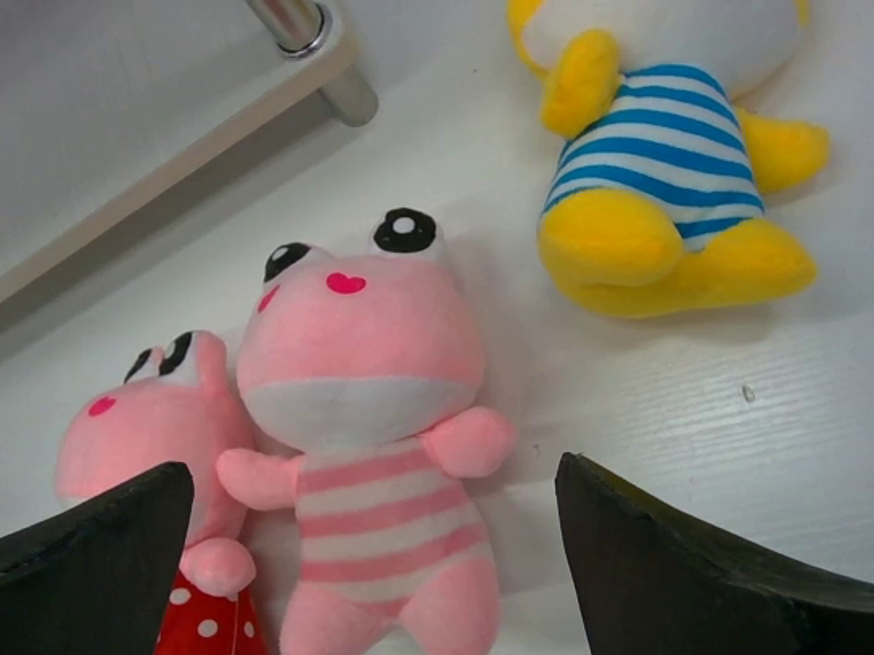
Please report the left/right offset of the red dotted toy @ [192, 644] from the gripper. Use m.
left: 0.081
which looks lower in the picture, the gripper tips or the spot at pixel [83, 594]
The spot at pixel [83, 594]
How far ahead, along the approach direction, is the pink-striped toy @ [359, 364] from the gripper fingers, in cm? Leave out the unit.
8.1
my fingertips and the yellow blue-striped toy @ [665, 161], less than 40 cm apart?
Yes
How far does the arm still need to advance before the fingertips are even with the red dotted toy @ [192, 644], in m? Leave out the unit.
0.010
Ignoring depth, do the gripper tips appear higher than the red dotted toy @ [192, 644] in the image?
Yes
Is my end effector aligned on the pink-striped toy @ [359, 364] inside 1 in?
No
